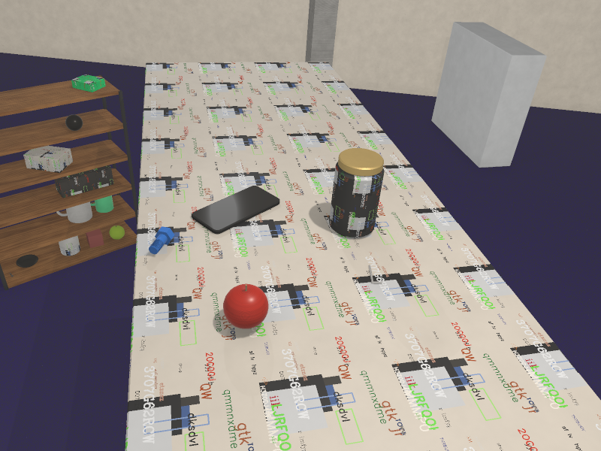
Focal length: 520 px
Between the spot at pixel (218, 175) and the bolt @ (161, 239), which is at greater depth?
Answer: spot at pixel (218, 175)
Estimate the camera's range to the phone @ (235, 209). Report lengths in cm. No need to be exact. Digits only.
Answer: 93
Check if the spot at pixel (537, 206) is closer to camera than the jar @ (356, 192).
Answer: no
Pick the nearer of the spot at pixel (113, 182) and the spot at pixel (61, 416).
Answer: spot at pixel (61, 416)
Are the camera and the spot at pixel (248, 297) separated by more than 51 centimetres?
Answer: yes
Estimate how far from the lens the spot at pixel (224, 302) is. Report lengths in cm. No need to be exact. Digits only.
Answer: 69
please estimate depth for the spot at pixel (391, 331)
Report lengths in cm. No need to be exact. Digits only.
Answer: 72
